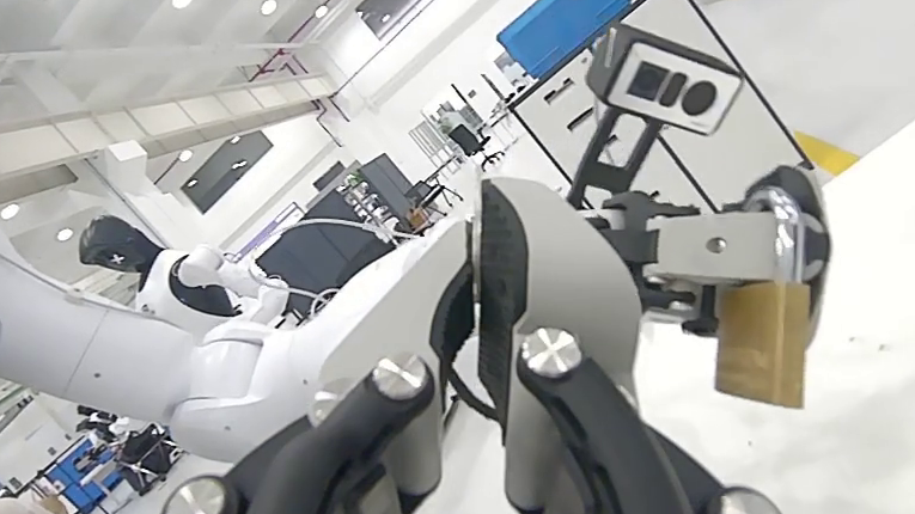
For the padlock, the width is 2.5 centimeters.
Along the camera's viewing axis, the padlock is 16.1 centimeters out.
